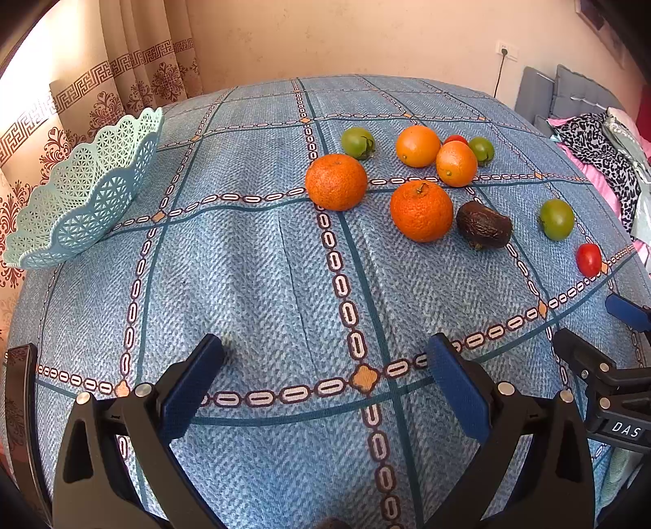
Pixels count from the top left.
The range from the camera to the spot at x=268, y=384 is 99mm.
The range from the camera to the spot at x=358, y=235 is 146mm.
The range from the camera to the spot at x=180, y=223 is 152mm.
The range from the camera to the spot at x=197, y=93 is 773mm.
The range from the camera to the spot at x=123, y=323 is 110mm.
